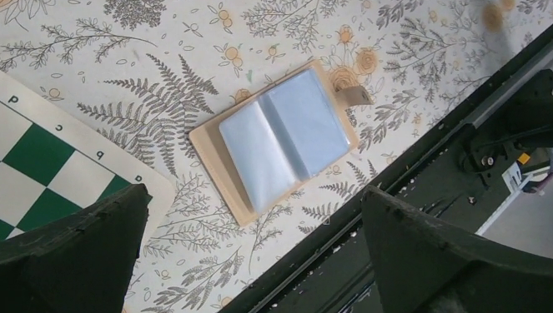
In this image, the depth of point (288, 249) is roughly 36.6 centimeters.
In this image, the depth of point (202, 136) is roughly 32.0 centimeters.
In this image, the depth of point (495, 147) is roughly 47.8 centimeters.
